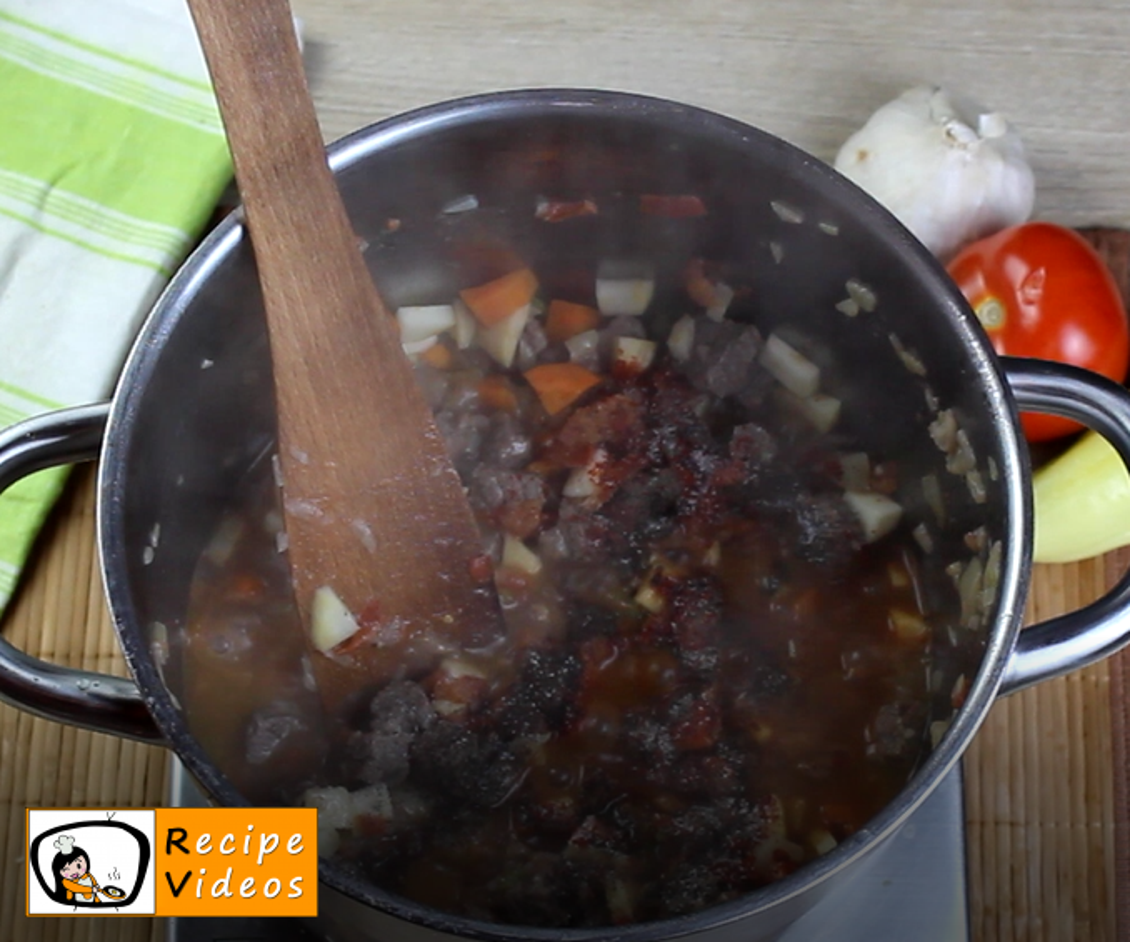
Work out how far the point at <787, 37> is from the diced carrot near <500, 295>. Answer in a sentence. The direct distance between the point at <787, 37> and the diced carrot near <500, 295> works out to 0.151 m.
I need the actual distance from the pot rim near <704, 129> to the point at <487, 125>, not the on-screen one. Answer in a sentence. The distance separating the pot rim near <704, 129> and the point at <487, 125> is roughly 0.058 m.
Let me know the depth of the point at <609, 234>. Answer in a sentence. In this image, the depth of the point at <609, 234> is roughly 0.556 m.
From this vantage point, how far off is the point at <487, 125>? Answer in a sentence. The z-distance from the camera to the point at <487, 125> is 0.492 m.
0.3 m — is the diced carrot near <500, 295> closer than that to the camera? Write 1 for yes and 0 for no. 0
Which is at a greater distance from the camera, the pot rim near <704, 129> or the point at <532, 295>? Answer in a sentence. Of the pot rim near <704, 129> and the point at <532, 295>, the one farther from the camera is the point at <532, 295>.
